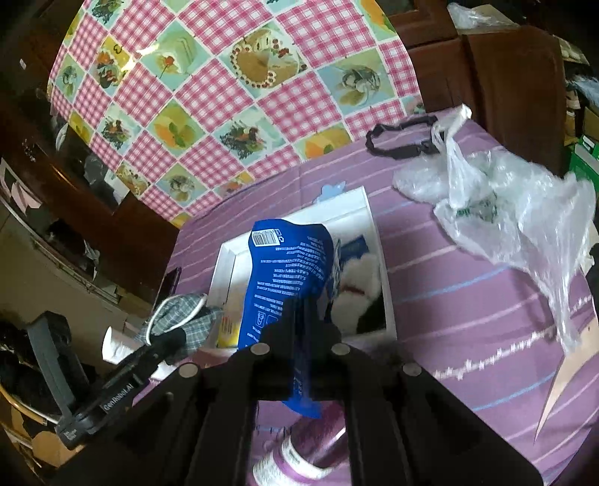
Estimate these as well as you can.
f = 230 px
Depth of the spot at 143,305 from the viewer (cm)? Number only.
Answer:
158.7
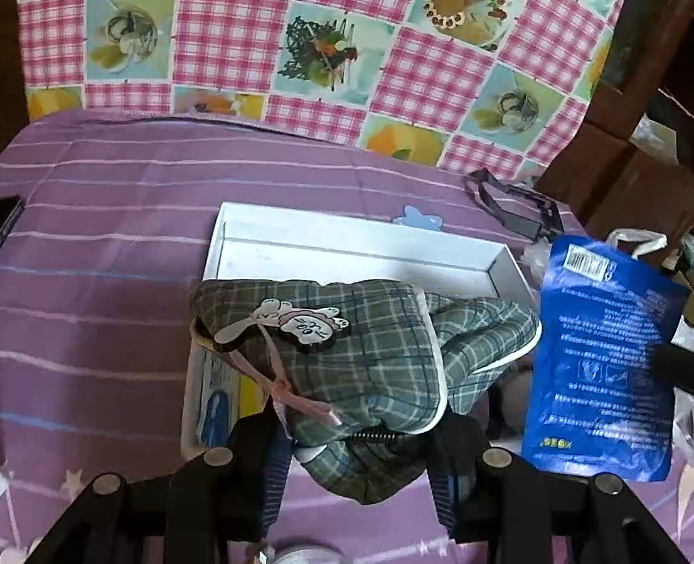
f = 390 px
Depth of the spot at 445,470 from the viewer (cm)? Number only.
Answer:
7.5
